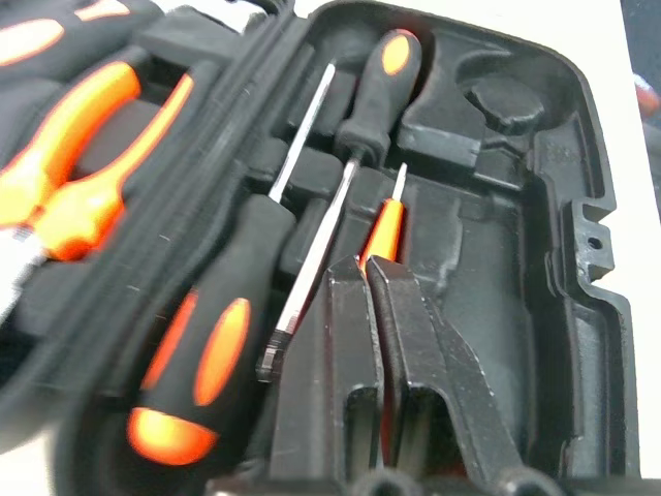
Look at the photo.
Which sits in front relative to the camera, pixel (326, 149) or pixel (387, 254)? pixel (387, 254)
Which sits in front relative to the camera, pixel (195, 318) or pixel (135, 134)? pixel (195, 318)
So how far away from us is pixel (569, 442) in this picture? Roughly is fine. 111 millimeters
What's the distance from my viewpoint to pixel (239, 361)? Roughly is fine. 112 millimeters
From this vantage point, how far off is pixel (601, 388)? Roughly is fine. 116 millimeters
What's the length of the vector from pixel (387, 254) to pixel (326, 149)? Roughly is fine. 65 millimeters
